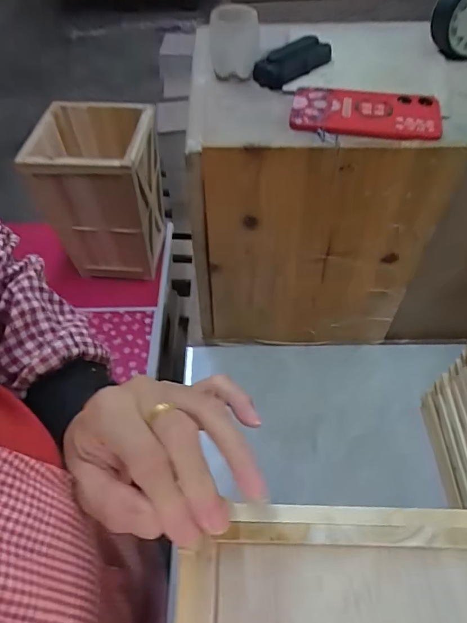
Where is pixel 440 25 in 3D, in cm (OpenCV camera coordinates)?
(27.4, -37.9, 57.7)

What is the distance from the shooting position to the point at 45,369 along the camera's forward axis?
29.6 cm

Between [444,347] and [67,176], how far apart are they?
0.801 metres

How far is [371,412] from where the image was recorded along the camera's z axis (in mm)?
665

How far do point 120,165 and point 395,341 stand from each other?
0.628 meters

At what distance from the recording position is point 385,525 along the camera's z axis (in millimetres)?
241

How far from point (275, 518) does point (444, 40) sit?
645mm

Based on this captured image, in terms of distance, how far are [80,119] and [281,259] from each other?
2.498ft

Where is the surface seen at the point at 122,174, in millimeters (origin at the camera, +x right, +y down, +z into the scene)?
(-229, -281, 897)

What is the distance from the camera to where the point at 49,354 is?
0.299 metres

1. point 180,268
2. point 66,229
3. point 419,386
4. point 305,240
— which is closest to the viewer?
point 305,240

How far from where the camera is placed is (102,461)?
0.811 feet

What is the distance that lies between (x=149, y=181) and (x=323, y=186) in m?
0.695

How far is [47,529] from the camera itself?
20.2cm

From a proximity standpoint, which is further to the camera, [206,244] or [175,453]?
[206,244]

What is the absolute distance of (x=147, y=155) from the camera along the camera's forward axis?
3.331 ft

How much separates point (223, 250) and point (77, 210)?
55.5cm

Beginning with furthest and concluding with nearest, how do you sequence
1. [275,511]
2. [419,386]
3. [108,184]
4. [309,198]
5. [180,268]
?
[180,268], [108,184], [419,386], [309,198], [275,511]

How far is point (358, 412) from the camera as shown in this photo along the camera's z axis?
66.7cm

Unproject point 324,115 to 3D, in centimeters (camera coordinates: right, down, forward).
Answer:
(10.3, -22.3, 49.6)

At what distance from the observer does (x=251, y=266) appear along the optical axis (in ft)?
1.964

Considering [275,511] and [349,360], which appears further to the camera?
[349,360]

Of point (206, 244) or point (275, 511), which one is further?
point (206, 244)
